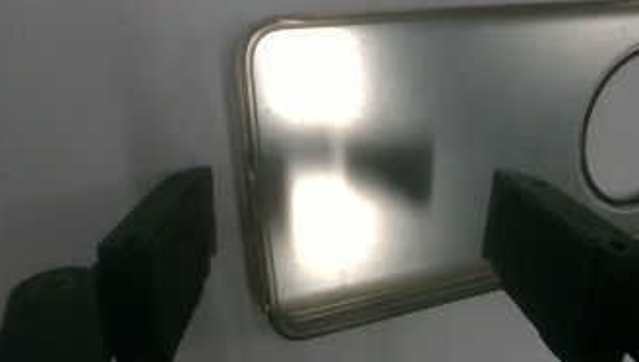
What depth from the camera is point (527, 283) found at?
83 millimetres

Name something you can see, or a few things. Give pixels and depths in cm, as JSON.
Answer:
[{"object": "dark phone case", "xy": [483, 165], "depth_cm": 12.6}]

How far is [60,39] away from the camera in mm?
84

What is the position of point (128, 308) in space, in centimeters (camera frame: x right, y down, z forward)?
(-2.8, 1.9, 6.1)

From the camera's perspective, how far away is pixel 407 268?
0.418ft

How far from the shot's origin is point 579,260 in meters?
0.069

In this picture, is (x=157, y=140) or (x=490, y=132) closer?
(x=157, y=140)

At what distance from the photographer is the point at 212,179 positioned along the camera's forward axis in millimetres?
101

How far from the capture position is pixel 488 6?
0.367 ft

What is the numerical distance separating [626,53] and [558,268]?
95 millimetres

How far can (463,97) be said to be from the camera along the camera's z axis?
11.7 cm

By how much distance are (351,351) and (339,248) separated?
0.114 feet

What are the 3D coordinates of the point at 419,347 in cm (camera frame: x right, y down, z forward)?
(3.2, 5.3, 13.7)

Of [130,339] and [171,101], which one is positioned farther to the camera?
[171,101]

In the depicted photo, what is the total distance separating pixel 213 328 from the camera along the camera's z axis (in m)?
0.114

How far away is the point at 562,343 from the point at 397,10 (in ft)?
0.263

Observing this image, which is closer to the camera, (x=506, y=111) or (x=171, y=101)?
(x=171, y=101)

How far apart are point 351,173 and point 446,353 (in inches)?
2.89
